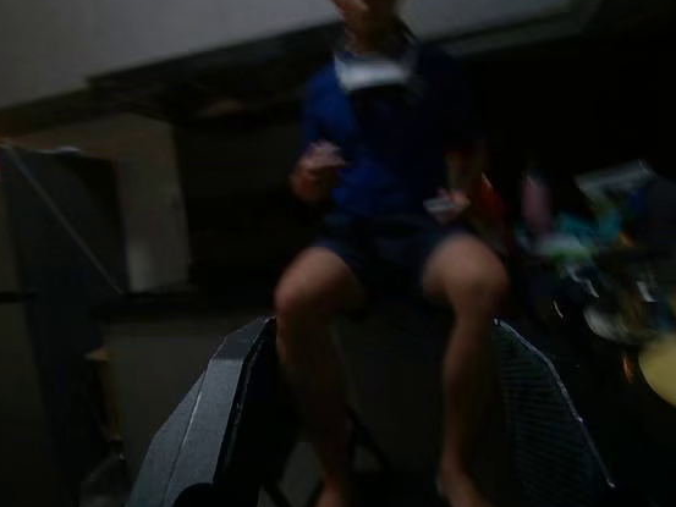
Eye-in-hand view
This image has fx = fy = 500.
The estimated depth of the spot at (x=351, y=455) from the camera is 104.5 centimeters.
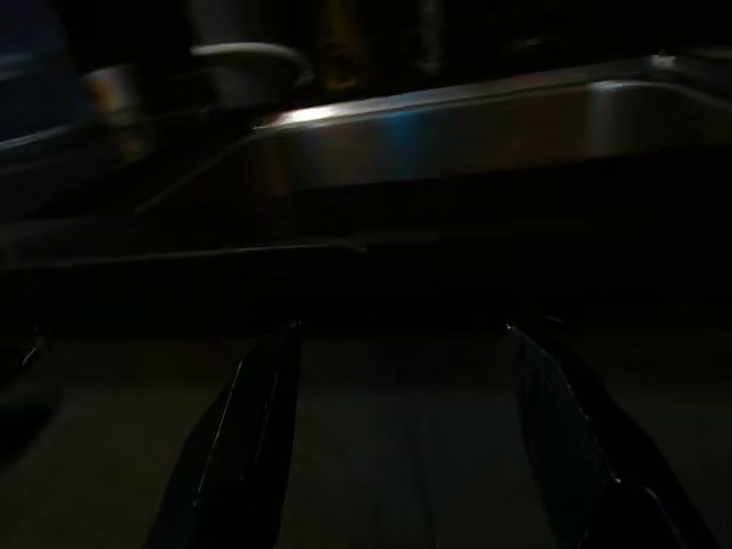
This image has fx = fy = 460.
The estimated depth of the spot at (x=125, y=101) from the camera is 71.6 centimeters.
